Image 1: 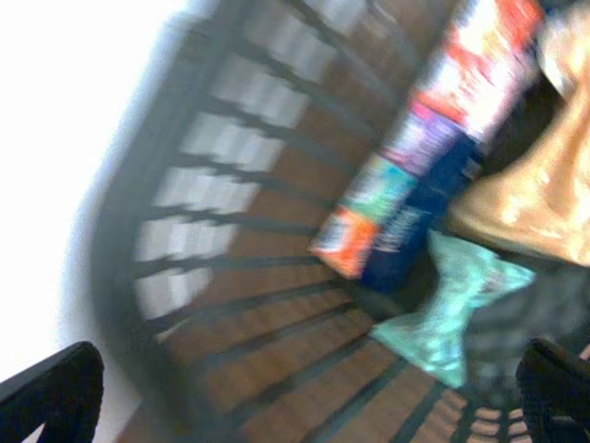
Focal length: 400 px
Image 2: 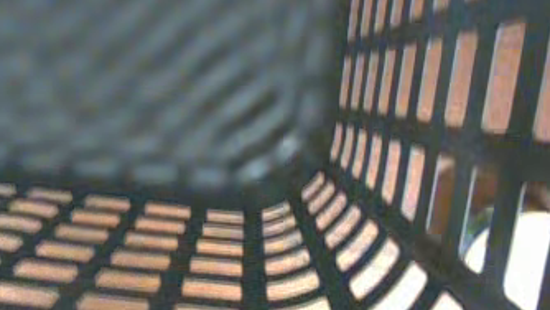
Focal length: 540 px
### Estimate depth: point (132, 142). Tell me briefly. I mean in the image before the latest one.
Roughly 0.215 meters from the viewpoint.

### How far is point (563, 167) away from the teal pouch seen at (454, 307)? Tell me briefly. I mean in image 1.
Looks like 0.144 meters.

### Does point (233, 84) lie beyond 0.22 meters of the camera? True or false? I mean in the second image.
True.

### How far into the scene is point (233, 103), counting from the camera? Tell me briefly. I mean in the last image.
Point (233, 103) sits about 0.327 meters away.

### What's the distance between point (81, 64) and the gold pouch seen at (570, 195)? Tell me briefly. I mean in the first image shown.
Looks like 0.366 meters.

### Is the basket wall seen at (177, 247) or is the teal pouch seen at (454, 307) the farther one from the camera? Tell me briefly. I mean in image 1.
Looks like the teal pouch.

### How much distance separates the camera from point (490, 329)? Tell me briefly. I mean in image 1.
Depth: 0.340 meters.

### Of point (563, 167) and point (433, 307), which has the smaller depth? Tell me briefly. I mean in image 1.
The nearer one is point (563, 167).

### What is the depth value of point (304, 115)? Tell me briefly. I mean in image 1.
It's about 0.279 meters away.

